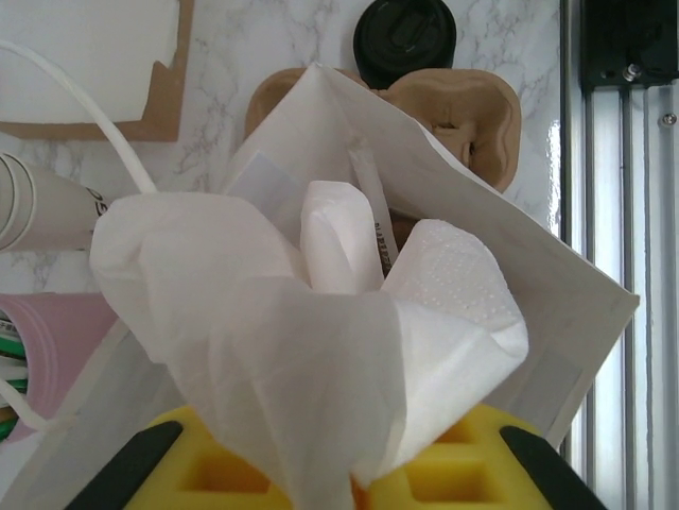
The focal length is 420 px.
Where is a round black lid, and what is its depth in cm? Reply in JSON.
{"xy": [401, 36], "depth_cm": 35.6}
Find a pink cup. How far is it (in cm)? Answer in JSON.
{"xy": [62, 328], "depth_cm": 30.0}
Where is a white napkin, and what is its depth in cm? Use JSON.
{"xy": [326, 388], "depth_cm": 5.4}
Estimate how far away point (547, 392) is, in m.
0.14
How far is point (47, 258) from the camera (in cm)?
45.5
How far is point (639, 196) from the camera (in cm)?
34.7
